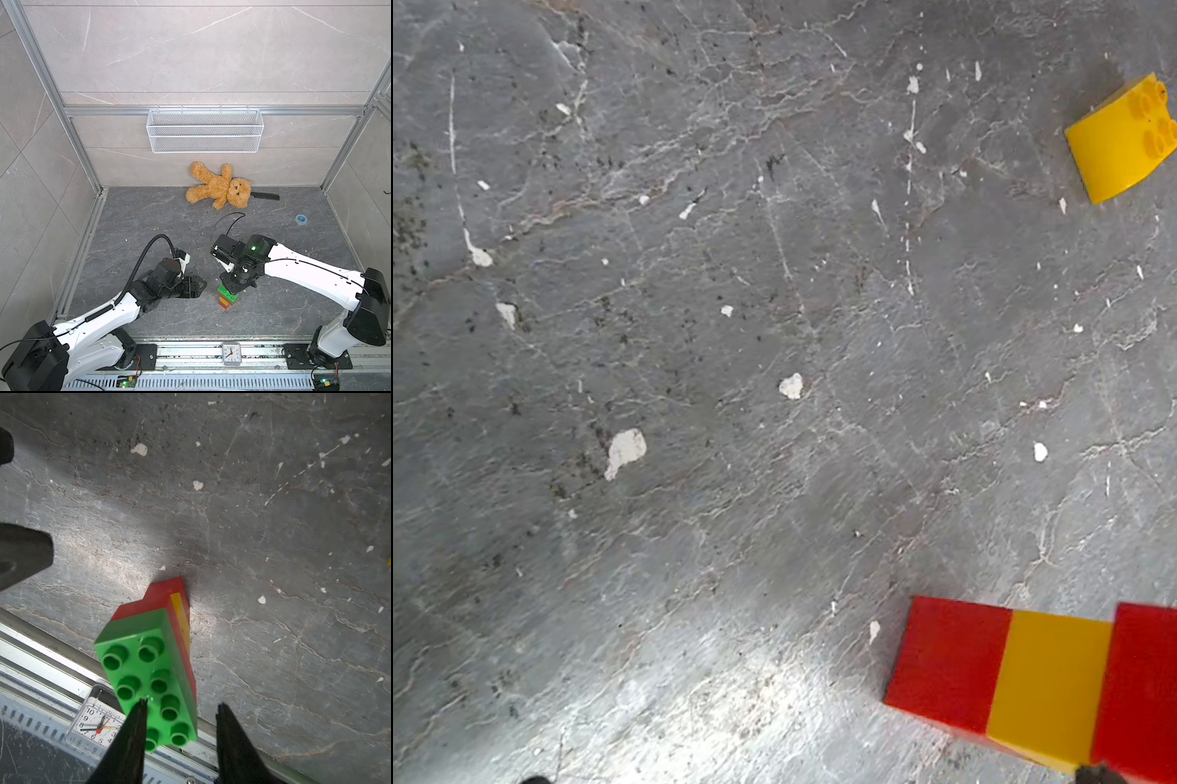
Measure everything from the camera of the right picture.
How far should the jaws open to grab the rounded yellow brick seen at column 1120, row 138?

3 centimetres

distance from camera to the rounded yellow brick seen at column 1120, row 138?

28 centimetres

